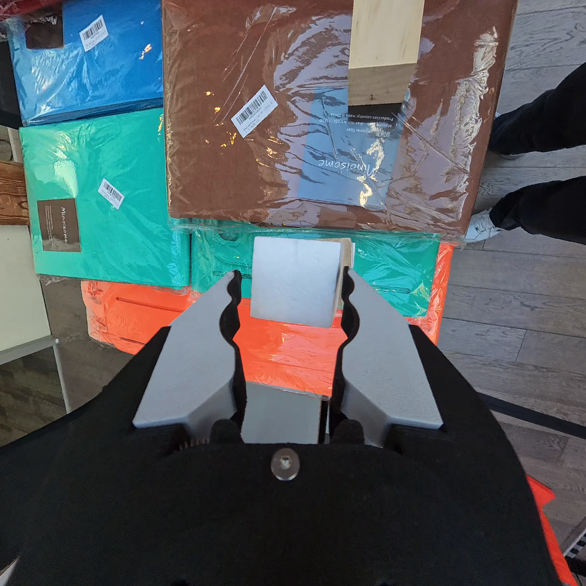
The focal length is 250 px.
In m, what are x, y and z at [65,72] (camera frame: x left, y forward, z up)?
(0.349, 0.378, 0.340)

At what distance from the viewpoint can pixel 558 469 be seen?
121.2 cm

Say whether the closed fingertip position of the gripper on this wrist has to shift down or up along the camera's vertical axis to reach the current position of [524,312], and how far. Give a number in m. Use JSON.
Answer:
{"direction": "down", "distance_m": 0.099}

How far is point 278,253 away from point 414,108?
0.702ft

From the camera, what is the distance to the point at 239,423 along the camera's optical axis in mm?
353

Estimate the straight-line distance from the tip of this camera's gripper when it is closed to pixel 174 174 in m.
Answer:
0.246

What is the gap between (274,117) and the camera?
0.847 feet

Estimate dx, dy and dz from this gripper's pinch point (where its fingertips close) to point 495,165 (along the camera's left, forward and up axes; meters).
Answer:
(-0.818, 0.839, 0.499)

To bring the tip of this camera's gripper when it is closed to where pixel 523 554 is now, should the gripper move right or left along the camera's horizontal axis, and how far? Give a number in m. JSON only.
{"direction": "right", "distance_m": 0.040}

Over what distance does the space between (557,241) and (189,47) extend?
1.393 metres

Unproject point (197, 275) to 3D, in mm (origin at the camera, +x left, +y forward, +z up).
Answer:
(155, 397, 28)

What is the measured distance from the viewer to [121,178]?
0.384 meters

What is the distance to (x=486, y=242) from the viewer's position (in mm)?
1066

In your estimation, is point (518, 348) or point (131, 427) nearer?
point (131, 427)

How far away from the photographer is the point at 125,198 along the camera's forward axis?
1.270 ft

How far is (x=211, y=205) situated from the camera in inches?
11.65

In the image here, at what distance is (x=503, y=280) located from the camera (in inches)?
42.62

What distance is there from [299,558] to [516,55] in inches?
59.03

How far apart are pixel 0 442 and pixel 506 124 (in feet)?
16.467

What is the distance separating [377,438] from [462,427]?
0.021 m

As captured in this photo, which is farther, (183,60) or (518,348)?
(518,348)

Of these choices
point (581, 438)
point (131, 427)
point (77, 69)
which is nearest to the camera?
point (131, 427)

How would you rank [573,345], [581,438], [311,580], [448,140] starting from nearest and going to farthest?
1. [311,580]
2. [448,140]
3. [573,345]
4. [581,438]

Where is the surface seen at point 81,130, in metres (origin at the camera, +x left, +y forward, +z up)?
(0.342, 0.397, 0.263)

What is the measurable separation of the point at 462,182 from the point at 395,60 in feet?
0.397

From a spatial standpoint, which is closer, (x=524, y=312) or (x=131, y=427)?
(x=131, y=427)

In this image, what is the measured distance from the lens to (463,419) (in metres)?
0.062
